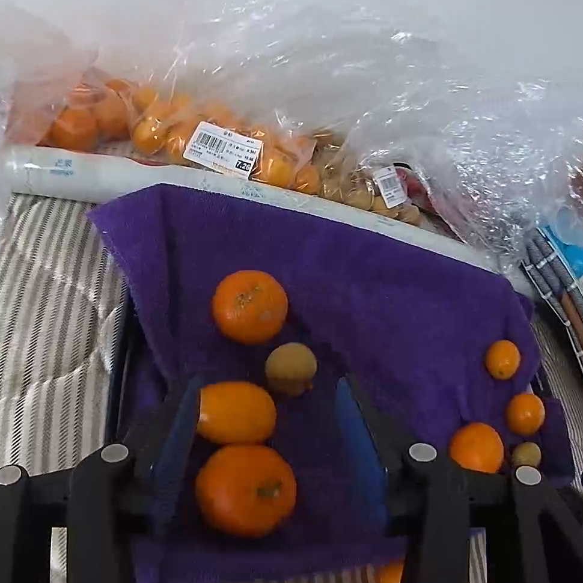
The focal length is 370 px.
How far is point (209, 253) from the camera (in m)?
0.224
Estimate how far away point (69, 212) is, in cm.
22.5
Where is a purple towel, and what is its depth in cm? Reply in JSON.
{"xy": [394, 291], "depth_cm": 27.3}
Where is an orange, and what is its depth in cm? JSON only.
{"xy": [236, 412], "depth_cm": 15.4}
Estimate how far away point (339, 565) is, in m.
0.123
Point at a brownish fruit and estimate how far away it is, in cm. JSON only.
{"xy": [290, 368], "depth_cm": 18.5}
